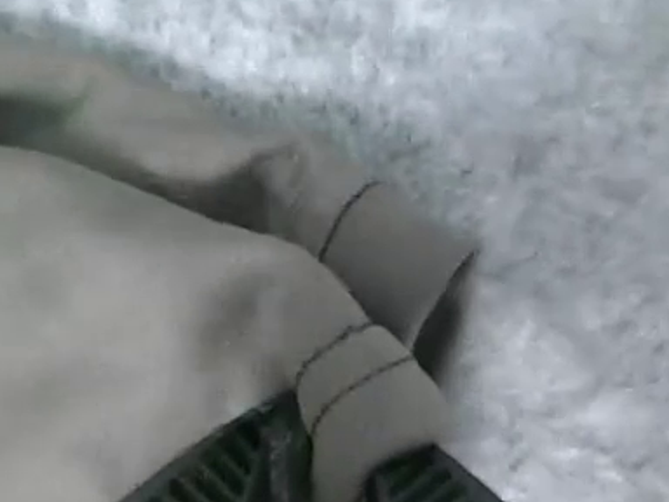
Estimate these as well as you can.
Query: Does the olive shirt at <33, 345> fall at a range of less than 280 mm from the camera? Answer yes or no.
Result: Yes.
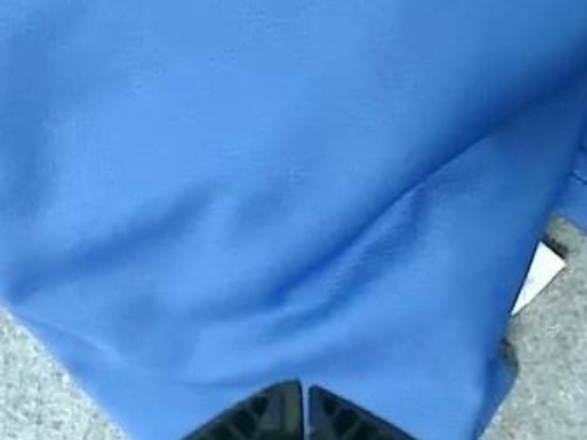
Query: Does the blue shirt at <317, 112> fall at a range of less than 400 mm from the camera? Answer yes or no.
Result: Yes.
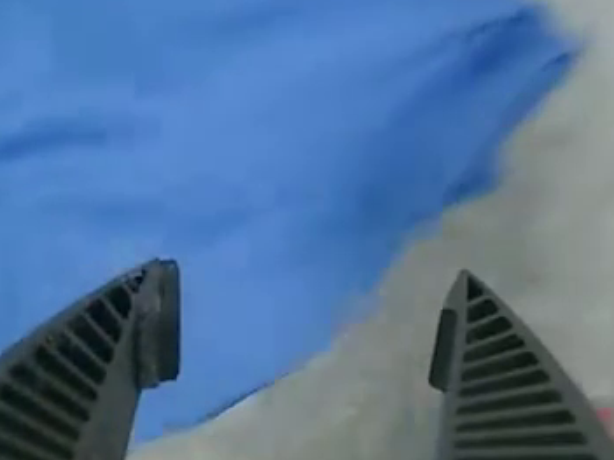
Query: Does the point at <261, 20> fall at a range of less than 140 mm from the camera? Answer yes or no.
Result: No.
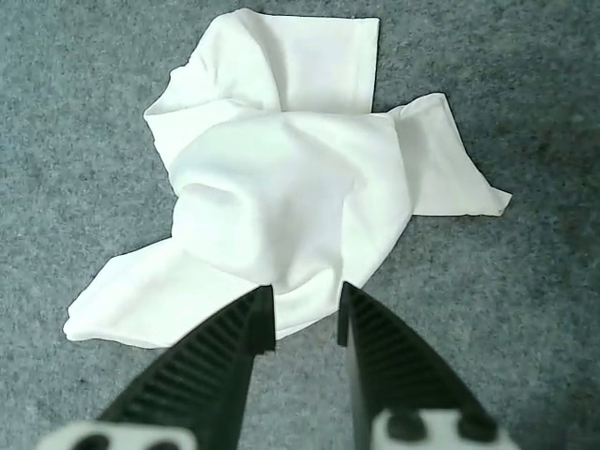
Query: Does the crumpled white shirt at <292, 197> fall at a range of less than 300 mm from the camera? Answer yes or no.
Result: Yes.
